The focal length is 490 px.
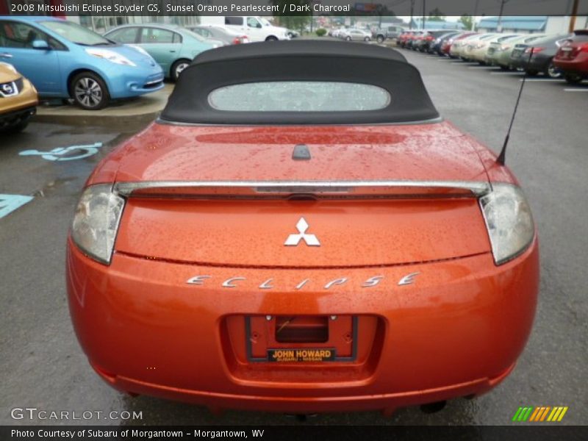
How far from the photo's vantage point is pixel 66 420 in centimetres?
215

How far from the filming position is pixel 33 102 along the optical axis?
699 centimetres

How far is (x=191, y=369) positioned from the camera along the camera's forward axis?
1.60 meters

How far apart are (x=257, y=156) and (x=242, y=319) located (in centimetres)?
62

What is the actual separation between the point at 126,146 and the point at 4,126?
599 cm

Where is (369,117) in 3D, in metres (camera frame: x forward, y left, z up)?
(2.41, -0.37, 0.51)

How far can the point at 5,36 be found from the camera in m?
8.92

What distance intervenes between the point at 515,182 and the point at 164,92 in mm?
10884

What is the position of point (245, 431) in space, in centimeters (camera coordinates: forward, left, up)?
(211, 21, -91)

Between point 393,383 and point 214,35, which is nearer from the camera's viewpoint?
point 393,383

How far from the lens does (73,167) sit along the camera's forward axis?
6.06 m

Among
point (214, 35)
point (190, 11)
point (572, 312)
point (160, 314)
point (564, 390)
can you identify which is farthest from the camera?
point (190, 11)

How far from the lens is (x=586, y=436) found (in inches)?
81.2

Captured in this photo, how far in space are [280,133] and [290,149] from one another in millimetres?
313

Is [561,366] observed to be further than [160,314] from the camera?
Yes

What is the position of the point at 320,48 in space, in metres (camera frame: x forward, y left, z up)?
(2.83, -0.16, 1.00)

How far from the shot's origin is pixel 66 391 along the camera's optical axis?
2318 mm

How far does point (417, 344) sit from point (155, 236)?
928 millimetres

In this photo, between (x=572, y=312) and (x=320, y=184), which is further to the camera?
(x=572, y=312)

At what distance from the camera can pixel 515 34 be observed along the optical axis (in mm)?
21406

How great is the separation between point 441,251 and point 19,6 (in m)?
19.5

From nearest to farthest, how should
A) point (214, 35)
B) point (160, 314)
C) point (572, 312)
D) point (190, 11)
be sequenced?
point (160, 314)
point (572, 312)
point (214, 35)
point (190, 11)

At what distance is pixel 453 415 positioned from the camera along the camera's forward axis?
217 centimetres
